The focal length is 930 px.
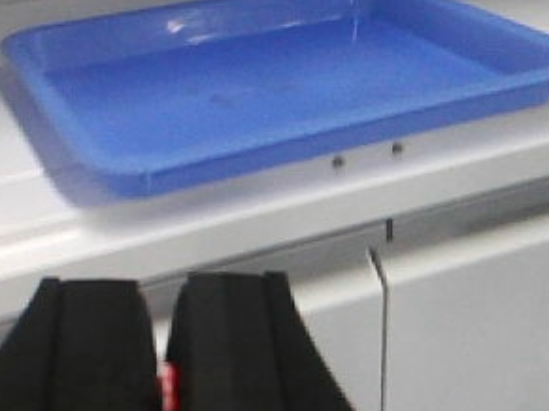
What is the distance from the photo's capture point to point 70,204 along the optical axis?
484 millimetres

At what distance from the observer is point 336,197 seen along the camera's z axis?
1.675 ft

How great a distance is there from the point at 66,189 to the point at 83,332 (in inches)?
16.03

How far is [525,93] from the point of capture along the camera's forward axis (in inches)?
21.81

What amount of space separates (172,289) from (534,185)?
0.768ft

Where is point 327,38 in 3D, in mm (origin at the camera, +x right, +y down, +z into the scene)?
(40, -126, 704)

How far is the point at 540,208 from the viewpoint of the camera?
596 millimetres

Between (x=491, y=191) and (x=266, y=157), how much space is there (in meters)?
0.147

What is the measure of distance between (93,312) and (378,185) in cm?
42.1

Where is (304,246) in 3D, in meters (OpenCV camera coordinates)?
(0.016, 0.022, 0.515)

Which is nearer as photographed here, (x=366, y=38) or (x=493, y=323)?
(x=493, y=323)

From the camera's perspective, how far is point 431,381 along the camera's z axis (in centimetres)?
60.6

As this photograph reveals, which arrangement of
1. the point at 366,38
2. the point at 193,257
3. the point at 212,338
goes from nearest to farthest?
the point at 212,338
the point at 193,257
the point at 366,38

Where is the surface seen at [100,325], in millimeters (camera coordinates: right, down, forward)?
(-19, 13, 105)

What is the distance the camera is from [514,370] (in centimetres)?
63.7

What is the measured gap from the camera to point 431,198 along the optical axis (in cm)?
54.1

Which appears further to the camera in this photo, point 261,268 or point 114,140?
point 114,140

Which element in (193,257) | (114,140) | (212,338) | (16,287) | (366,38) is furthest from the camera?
(366,38)

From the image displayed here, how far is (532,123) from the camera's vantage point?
0.580 metres

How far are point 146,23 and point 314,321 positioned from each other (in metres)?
0.268

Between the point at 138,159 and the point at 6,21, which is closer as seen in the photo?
the point at 138,159

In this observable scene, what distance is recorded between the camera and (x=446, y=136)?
56.1 cm

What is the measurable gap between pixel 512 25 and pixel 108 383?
591 millimetres
